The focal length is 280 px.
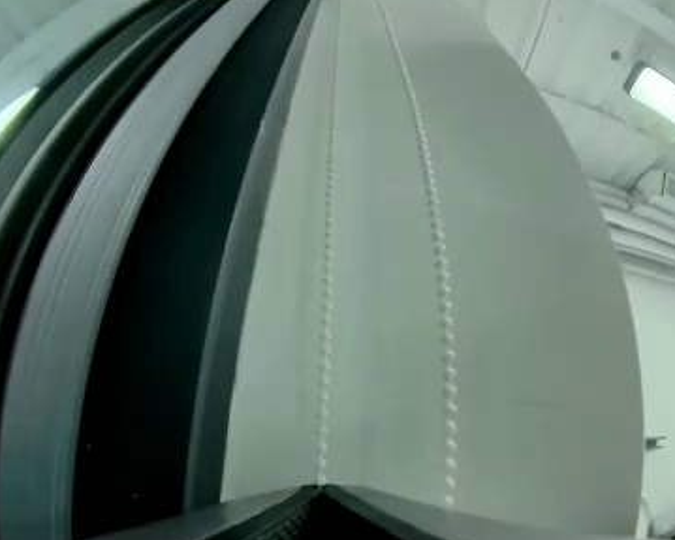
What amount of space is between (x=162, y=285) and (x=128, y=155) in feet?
0.189

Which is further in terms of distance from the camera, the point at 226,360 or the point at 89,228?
the point at 226,360

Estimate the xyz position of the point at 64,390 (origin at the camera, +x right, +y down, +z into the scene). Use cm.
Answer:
(-9.1, 3.4, 6.5)

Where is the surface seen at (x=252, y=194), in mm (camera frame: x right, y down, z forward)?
(-43, -40, 148)

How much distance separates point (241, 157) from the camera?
143 mm

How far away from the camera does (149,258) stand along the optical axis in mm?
112

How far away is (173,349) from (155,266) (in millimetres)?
39

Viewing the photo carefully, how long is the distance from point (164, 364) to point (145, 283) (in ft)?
0.122

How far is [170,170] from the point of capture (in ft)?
0.452

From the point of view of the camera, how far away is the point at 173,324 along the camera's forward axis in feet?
0.326

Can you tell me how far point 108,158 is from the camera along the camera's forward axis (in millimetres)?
93

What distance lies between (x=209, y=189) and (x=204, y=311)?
0.063 meters

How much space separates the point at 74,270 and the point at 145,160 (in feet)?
0.200

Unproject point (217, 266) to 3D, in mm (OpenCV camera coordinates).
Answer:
(-49, -3, 113)

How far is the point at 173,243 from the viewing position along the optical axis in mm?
117

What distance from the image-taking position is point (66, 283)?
0.242ft

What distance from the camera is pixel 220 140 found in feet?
0.492

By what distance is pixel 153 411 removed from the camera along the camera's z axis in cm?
8.3

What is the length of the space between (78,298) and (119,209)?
40 millimetres
